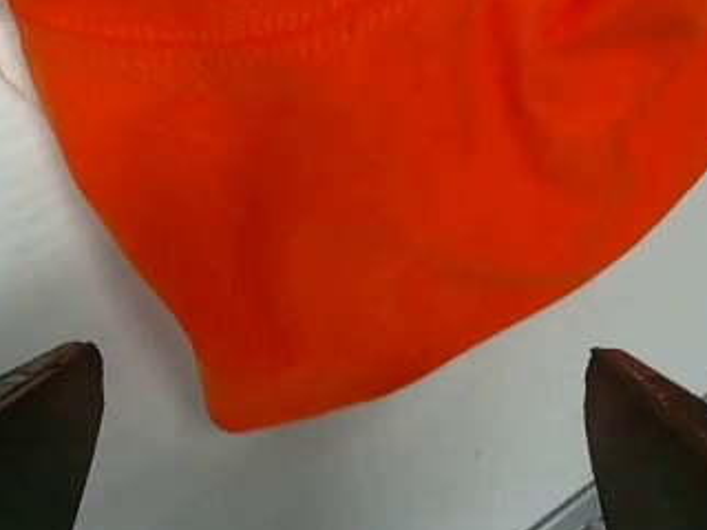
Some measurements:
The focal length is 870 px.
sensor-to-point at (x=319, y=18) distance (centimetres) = 18.2
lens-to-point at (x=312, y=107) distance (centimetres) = 18.9
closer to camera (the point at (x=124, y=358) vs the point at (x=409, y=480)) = point at (x=124, y=358)
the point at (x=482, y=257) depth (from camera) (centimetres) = 21.1
